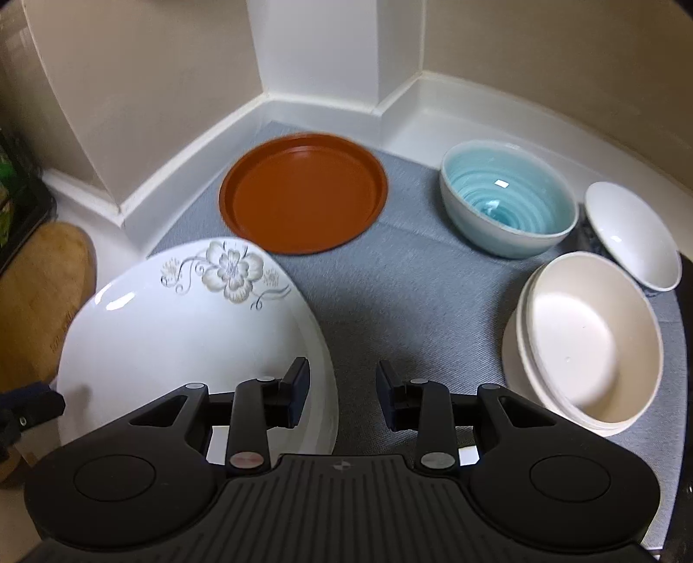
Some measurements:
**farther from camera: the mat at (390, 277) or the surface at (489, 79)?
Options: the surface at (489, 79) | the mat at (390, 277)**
the surface at (489, 79)

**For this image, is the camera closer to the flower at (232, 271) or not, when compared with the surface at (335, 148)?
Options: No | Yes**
Yes

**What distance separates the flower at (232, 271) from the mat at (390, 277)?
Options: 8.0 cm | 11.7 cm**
11.7 cm

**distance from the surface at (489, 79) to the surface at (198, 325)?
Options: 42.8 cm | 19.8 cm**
42.8 cm

